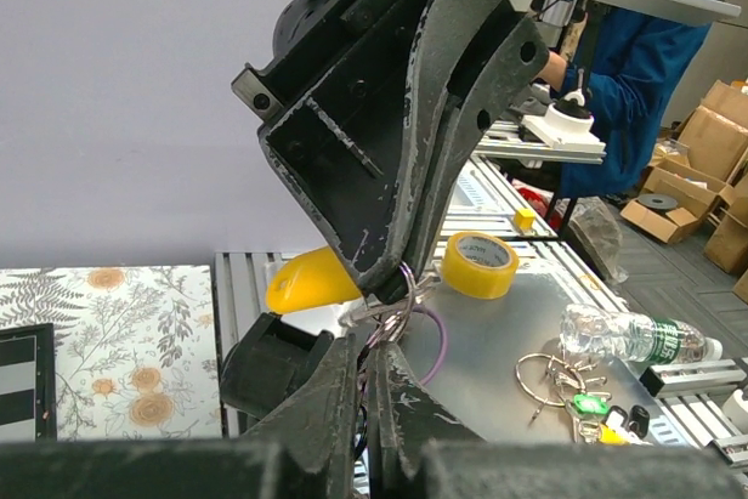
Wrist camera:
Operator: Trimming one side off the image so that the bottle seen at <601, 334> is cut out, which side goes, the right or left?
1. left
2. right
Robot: 2.
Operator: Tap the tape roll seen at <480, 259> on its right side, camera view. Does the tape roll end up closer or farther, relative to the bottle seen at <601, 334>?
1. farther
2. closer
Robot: 1.
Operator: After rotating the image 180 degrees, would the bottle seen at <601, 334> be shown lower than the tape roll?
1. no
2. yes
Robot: 1.
